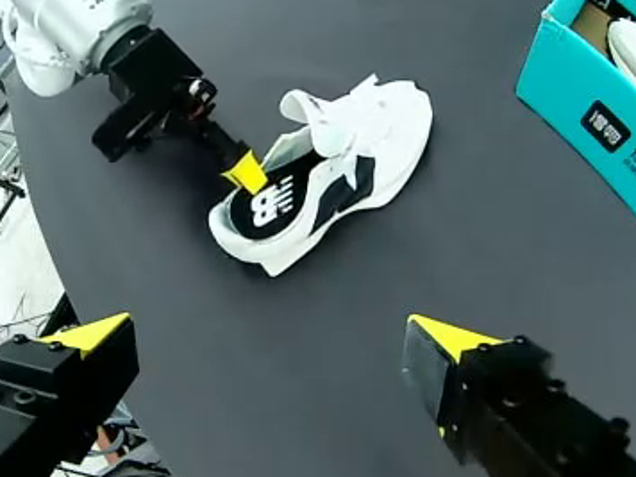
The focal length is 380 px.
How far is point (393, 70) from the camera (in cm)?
47.9
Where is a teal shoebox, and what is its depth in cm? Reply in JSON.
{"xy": [563, 86], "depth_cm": 31.8}
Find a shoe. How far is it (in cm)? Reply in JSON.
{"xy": [354, 156], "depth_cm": 39.1}
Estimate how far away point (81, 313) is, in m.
0.52
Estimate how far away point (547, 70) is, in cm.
32.5
